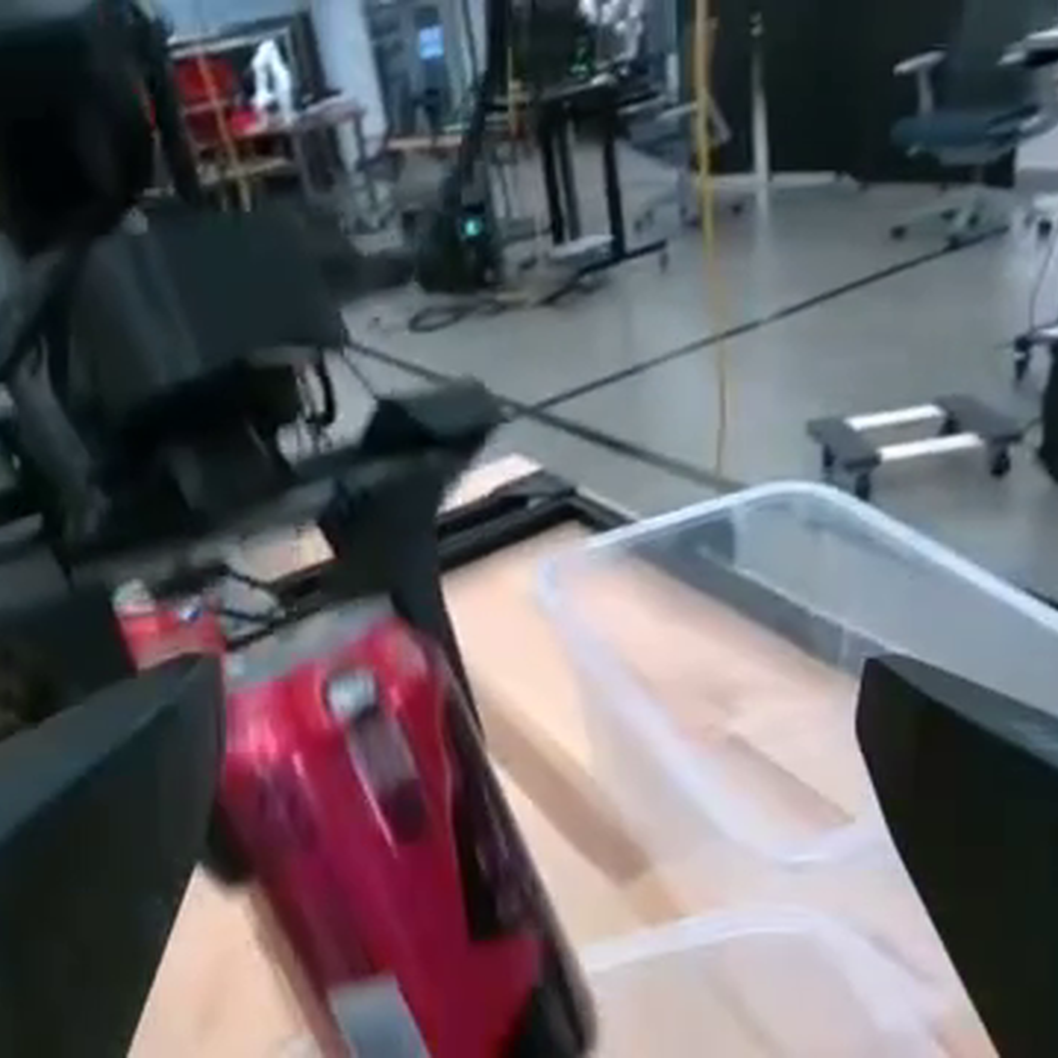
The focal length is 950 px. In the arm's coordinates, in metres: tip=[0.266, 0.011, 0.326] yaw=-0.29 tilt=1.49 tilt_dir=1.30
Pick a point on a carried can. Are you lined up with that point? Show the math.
Carried can: pixel (377, 824)
Where the gripper would land if it went straight down: below the picture
Gap right in the picture ~ -0.044 m
Gap up in the picture ~ 0.069 m
Picture right, in the arm's axes = (cos(yaw), sin(yaw)) = (cos(-0.29), sin(-0.29)) = (0.958, -0.286)
Picture up, in the arm's axes = (-sin(yaw), cos(yaw)) = (0.286, 0.958)
Move = gap right * picture right + gap up * picture up = -0.044 * (0.958, -0.286) + 0.069 * (0.286, 0.958) = (-0.022, 0.079) m
Goal = tip + move = (0.266, 0.011) + (-0.022, 0.079) = (0.244, 0.090) m
Distance to move = sqrt((-0.022)**2 + 0.079**2) = 0.082 m
Lined up (within 0.02 m)? 0.082 >= 0.02, so no
